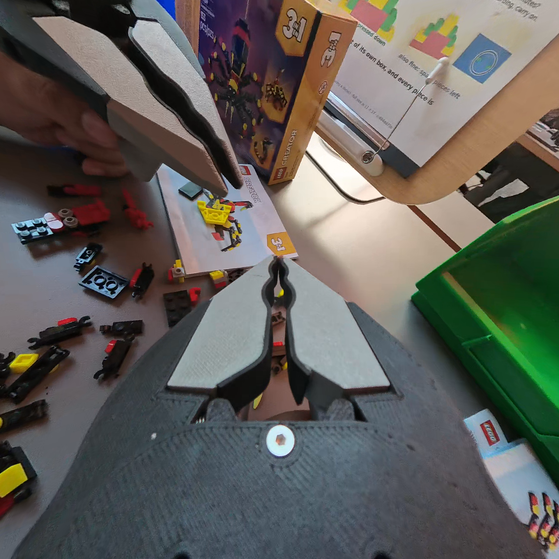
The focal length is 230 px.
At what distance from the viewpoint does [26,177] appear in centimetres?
18.1

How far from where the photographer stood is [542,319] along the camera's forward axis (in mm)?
304

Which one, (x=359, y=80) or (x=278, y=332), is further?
(x=359, y=80)

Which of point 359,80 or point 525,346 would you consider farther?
point 525,346

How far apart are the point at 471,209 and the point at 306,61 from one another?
406mm

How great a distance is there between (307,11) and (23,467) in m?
0.30

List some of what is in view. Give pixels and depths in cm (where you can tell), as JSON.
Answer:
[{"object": "dark plate", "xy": [102, 281], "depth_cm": 15.4}, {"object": "small dark tile", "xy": [189, 191], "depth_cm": 22.0}, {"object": "open instruction booklet", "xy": [217, 230], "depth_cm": 21.2}, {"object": "green bin", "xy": [496, 317]}]

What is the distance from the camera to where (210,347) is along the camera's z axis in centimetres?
7.6

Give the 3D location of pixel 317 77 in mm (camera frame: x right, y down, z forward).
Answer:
(31, -167, 194)

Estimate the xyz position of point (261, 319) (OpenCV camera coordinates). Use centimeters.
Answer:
(-0.7, 1.5, 8.6)

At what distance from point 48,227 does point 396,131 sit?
0.973 feet

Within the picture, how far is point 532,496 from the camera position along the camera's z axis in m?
0.17

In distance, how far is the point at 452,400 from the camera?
0.20 m

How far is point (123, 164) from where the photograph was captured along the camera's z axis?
0.19 m

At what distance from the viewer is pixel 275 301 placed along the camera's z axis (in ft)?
0.63

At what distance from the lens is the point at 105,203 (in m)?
0.19

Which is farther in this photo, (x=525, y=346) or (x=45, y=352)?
(x=525, y=346)

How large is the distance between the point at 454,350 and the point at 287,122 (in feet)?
0.86
